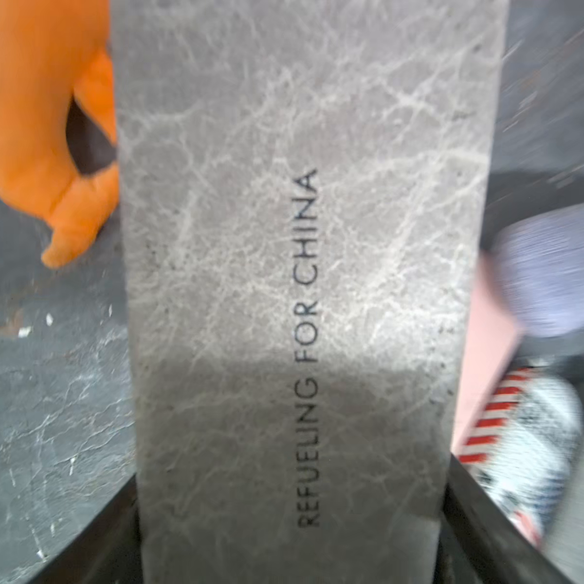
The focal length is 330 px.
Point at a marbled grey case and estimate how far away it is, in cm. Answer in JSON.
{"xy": [307, 118], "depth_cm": 5.7}
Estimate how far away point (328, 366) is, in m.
0.063
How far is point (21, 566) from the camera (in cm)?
17.5
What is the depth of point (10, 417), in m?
0.183
